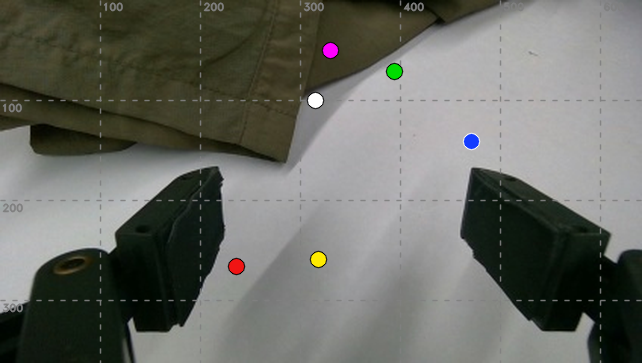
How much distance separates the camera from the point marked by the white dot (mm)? 165mm
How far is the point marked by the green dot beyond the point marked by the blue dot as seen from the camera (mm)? 25mm
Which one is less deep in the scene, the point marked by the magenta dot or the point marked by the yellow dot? the point marked by the yellow dot
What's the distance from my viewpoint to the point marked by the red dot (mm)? 120mm
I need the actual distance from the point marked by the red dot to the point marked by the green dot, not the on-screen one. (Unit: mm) 128mm
